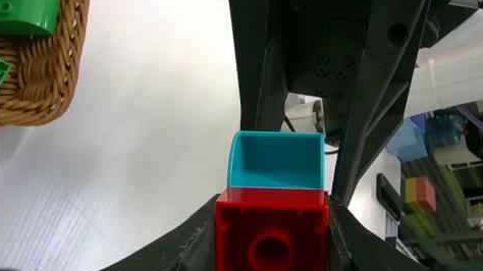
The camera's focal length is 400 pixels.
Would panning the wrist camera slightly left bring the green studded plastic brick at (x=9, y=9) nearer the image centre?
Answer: yes
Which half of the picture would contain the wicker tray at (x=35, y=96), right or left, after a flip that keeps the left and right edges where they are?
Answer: left
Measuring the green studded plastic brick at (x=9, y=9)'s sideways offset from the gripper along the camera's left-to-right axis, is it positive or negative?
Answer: negative
